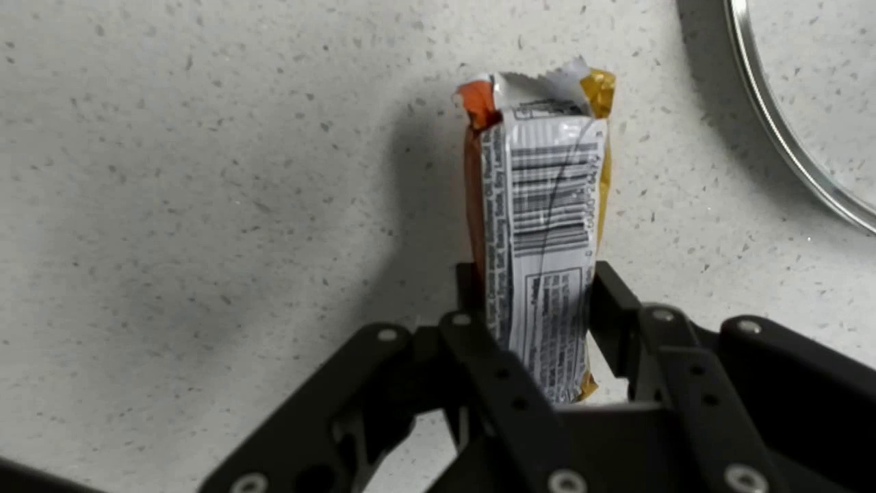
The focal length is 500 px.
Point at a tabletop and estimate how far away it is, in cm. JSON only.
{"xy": [204, 206], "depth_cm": 19.6}
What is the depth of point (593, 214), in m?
0.144
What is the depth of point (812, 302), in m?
0.214
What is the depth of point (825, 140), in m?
0.189
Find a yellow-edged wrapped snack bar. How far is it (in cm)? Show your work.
Pixel: (554, 198)
Edge pixels: (470, 238), (598, 228)
Span in the image = √((598 − 470)² + (238 − 228)²) = 128 px
Physical span ≈ 3.7 cm
Depth = focal length × physical span / span in the image = 500 × 3.7 / 128 = 14.5 cm
